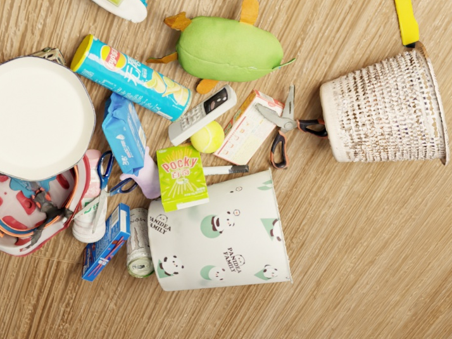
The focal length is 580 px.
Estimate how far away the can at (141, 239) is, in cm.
118.2
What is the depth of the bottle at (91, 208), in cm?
115.7
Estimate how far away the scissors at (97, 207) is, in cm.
112.6
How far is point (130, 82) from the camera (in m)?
0.987
